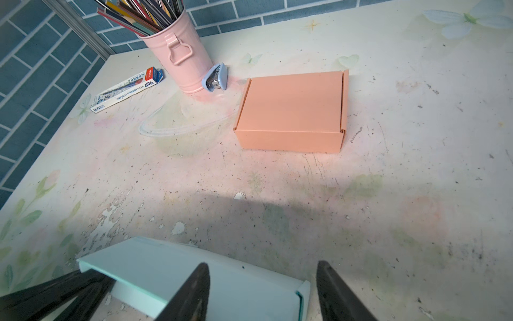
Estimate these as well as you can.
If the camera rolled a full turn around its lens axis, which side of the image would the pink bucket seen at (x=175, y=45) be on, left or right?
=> left
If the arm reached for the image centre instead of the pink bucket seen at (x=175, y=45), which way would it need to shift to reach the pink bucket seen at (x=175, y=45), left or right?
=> left
